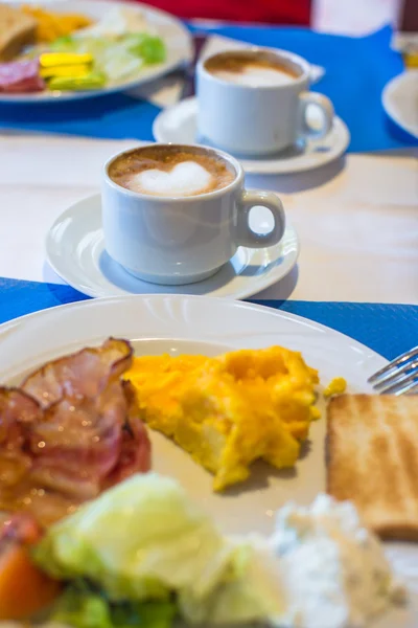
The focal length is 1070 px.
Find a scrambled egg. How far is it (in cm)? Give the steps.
Location: (230, 407)
Edges: (138, 395), (318, 418)
Apparent size = √((318 − 138)² + (418 − 395)²) = 181 px
Real size ≈ 9.1 cm
Depth = focal length × real size / apparent size = 1070 × 9.1 / 181 = 53.8 cm
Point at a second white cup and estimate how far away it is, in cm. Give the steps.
Location: (257, 101)
Edges: (196, 96), (332, 107)
Apparent size = √((332 − 196)² + (107 − 96)²) = 136 px
Real size ≈ 10.1 cm
Depth = focal length × real size / apparent size = 1070 × 10.1 / 136 = 79.5 cm
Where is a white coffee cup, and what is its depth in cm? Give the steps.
Location: (183, 226)
Edges: (106, 232), (283, 216)
Apparent size = √((283 − 106)² + (232 − 216)²) = 178 px
Real size ≈ 10.6 cm
Depth = focal length × real size / apparent size = 1070 × 10.6 / 178 = 63.7 cm
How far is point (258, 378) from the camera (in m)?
0.55
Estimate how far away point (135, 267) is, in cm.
64.4
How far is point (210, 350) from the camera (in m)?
0.58
